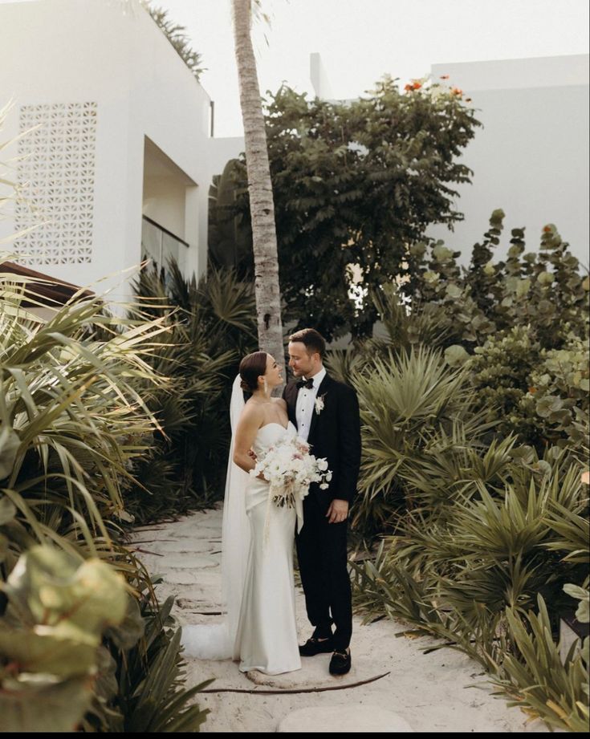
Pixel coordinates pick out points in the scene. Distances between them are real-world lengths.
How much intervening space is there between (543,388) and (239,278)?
27.5 ft

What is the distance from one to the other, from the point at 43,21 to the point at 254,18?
340cm

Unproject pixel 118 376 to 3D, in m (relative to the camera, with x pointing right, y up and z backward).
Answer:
(-0.87, -0.04, -3.62)

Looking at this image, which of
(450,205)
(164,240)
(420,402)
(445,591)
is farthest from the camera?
(450,205)

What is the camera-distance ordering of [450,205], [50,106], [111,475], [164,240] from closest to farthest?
1. [111,475]
2. [50,106]
3. [164,240]
4. [450,205]

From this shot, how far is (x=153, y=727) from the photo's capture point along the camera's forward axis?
3104 millimetres

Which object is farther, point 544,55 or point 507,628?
point 544,55

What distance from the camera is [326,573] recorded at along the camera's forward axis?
4602mm

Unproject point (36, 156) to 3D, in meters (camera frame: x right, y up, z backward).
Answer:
(-3.78, 3.13, -10.74)

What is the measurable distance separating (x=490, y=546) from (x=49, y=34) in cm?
971

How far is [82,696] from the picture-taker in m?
1.55

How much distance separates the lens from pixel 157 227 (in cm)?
1223

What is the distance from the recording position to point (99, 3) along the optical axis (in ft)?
35.1

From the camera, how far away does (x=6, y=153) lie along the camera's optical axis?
36.3 feet

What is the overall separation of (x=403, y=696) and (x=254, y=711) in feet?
2.82

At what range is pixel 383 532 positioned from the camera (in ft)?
24.0

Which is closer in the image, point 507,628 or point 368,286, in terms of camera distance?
point 507,628

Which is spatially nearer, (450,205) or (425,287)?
(425,287)

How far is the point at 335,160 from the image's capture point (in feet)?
41.3

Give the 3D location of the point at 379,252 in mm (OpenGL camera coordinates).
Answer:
(1485, 2065, -12930)

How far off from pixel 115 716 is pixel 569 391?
5.02 m

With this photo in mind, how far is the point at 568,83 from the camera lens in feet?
50.7

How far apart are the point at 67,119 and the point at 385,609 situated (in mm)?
8520
